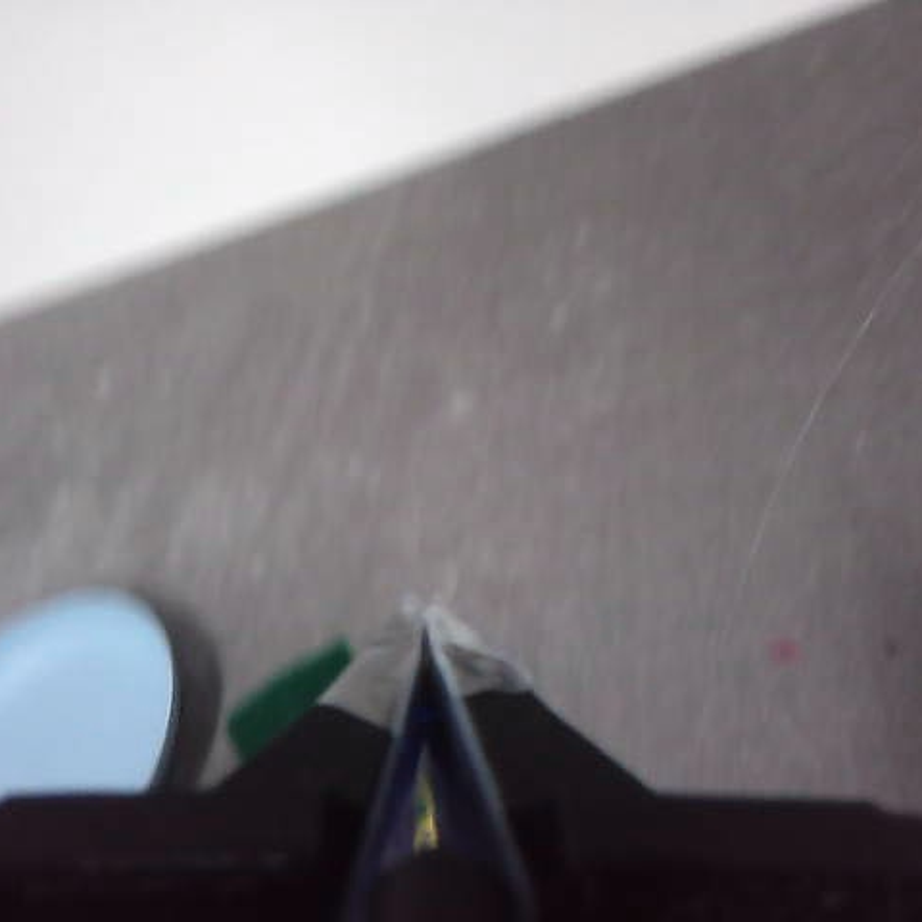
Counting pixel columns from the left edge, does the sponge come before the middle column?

Yes

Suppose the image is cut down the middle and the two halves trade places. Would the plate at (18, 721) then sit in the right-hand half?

Yes

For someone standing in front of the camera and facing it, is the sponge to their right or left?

Right

